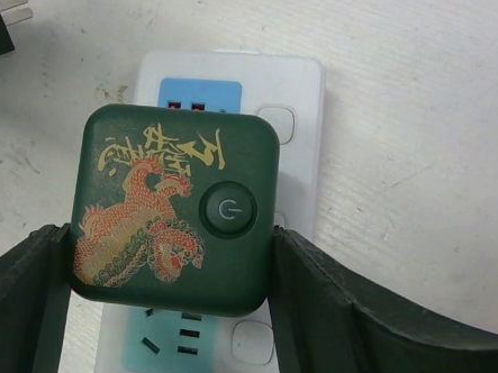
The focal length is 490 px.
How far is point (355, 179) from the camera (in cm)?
21.1
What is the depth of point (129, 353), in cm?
18.9
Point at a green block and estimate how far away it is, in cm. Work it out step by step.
Position in the image: (171, 207)
Opposite edges: (164, 308), (182, 110)
Apparent size = sqrt((182 - 164)**2 + (308 - 110)**2) = 199 px
Physical size ~ 5.4 cm
Depth = focal length * physical size / apparent size = 490 * 5.4 / 199 = 13.3 cm
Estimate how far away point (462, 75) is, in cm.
20.7
